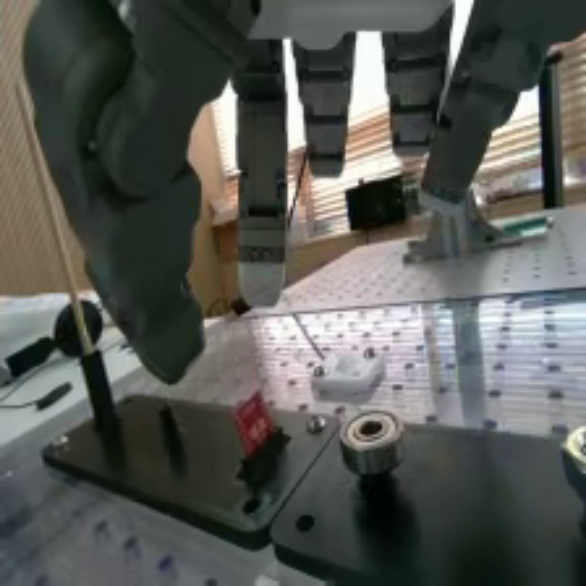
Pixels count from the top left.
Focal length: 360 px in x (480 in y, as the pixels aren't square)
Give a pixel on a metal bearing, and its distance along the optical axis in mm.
(372, 443), 125 mm
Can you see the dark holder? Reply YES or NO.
YES
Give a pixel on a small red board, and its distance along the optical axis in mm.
(252, 422), 167 mm
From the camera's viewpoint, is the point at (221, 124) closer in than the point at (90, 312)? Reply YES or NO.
NO
